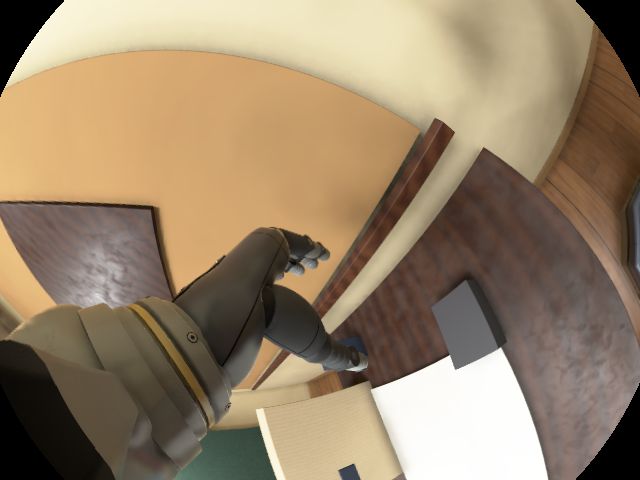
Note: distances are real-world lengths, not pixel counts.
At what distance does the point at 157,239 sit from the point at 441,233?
1.689ft

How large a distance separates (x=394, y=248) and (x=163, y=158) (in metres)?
0.53

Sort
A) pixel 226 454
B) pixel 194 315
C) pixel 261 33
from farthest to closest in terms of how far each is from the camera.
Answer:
pixel 226 454 → pixel 261 33 → pixel 194 315

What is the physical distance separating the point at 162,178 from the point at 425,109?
398mm

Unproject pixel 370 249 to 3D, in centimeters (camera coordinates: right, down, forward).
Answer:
(10.0, 1.9, 41.0)

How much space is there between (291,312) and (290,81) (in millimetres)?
221

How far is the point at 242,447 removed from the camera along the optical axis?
4.535ft

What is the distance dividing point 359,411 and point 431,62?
77.6 centimetres

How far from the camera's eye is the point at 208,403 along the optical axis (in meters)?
0.05

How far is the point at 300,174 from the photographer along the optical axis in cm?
27.1

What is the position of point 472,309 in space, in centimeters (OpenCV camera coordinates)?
(24.2, 11.0, 26.1)

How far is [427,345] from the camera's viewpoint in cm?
38.0

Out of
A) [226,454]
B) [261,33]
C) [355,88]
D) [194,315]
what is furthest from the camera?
[226,454]

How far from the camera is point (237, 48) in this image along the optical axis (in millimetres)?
153

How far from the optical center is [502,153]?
0.39 m

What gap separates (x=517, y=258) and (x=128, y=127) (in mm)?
570

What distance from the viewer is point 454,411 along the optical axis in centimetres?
26.4

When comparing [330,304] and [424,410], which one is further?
[330,304]

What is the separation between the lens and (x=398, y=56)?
0.649ft

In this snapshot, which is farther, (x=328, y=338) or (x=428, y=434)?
(x=428, y=434)

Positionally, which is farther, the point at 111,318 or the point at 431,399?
the point at 431,399

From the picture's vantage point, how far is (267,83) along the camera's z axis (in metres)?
0.17

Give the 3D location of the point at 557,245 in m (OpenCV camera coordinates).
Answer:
(0.359, 0.008, 0.172)
